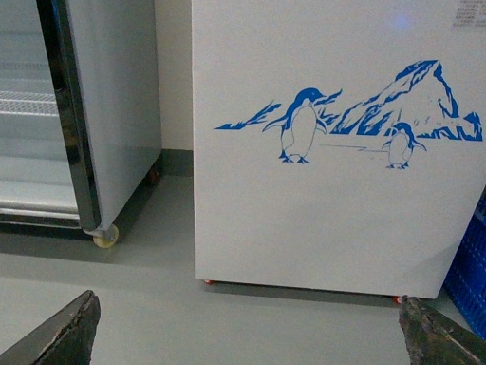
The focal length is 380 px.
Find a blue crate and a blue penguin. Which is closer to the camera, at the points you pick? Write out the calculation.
Blue crate: at (482, 281), depth: about 71.8 cm
Blue penguin: at (301, 123), depth: about 62.0 cm
Comparison: 62.0 < 71.8
Closer to the camera: blue penguin
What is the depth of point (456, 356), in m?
0.079
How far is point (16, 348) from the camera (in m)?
0.075
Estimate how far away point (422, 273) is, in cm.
74.0
